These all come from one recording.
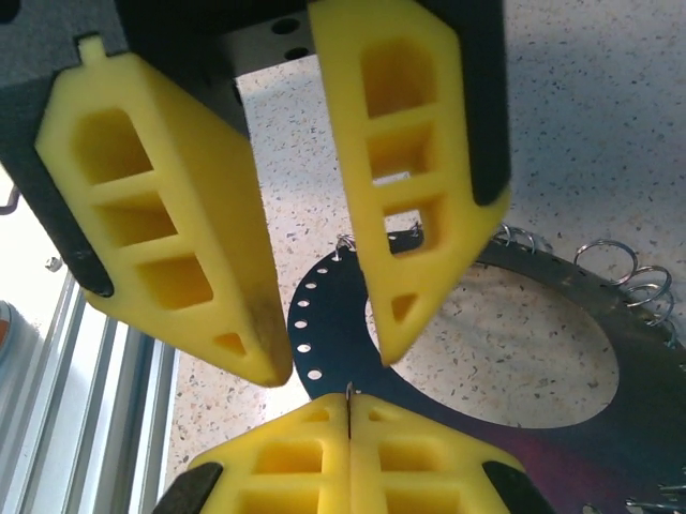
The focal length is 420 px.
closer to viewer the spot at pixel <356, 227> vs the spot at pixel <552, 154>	The spot at pixel <356, 227>
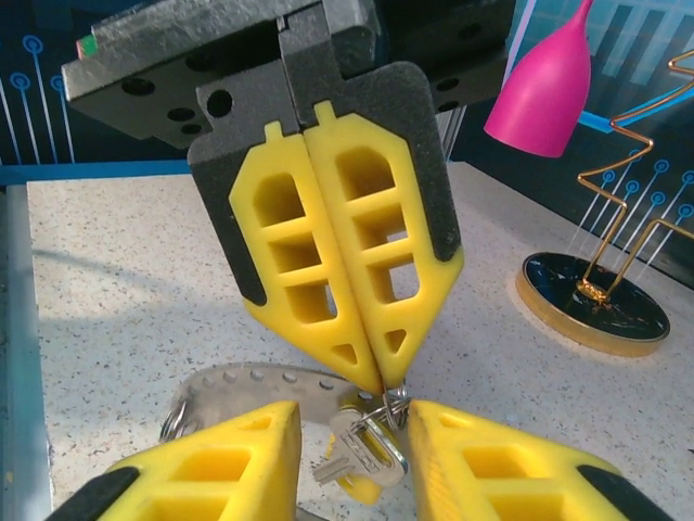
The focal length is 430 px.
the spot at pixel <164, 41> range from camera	3.3 inches
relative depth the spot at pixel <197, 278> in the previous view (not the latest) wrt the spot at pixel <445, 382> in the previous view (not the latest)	-4.0 inches
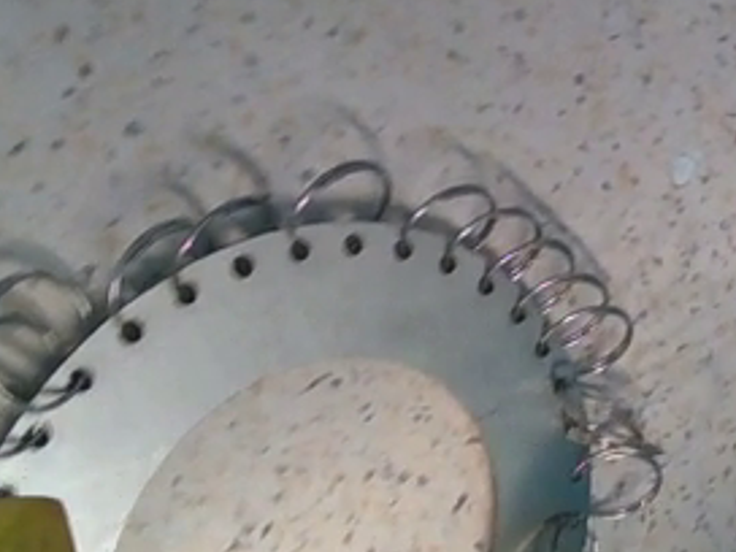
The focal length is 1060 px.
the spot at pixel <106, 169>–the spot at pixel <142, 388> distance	1.6 inches
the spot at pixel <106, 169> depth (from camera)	7.3 inches
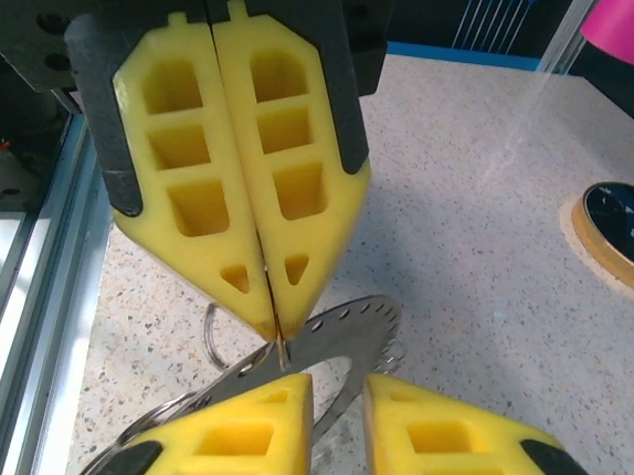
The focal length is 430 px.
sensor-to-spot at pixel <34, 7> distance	3.5 inches
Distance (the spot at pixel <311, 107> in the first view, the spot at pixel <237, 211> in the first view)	9.4 inches
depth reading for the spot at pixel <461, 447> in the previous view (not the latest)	9.3 inches
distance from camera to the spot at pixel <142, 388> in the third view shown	7.8 inches
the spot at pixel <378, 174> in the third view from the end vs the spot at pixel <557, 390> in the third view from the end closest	The spot at pixel <378, 174> in the third view from the end
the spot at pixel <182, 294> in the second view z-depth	14.1 inches
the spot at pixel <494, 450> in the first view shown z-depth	2.6 inches
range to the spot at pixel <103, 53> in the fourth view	3.2 inches
